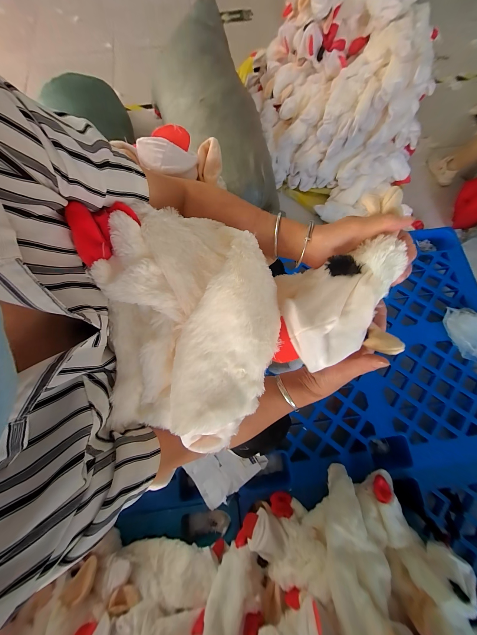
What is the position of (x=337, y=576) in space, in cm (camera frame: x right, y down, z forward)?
(30.3, 79.1, 64.0)

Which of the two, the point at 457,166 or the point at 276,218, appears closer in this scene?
the point at 276,218

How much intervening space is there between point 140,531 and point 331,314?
1.006 meters

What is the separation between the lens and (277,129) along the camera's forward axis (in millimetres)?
1195

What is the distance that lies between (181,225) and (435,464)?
1.251 metres

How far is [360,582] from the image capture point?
633 mm

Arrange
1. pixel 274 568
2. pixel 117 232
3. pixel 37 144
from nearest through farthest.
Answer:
pixel 37 144 < pixel 117 232 < pixel 274 568

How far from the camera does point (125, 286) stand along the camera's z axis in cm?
21.7

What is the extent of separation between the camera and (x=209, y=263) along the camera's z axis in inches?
9.60

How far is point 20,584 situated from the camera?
0.452 ft

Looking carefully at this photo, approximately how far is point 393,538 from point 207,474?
67.2cm

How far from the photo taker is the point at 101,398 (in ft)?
0.740

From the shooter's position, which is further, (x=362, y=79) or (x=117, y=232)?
(x=362, y=79)

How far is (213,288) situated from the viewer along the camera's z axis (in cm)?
21.1

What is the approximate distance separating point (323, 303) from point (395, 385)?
3.017 ft

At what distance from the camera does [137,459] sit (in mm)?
239

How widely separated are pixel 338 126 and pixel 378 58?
26.2 centimetres

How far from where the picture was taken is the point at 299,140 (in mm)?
1106

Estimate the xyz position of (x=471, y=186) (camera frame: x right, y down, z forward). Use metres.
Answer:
(1.230, -0.693, 1.108)

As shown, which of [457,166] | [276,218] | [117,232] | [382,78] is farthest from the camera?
[457,166]

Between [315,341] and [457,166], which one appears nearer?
[315,341]

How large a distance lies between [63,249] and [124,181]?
0.102m

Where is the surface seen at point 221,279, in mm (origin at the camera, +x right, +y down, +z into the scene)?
(-17, -38, 212)
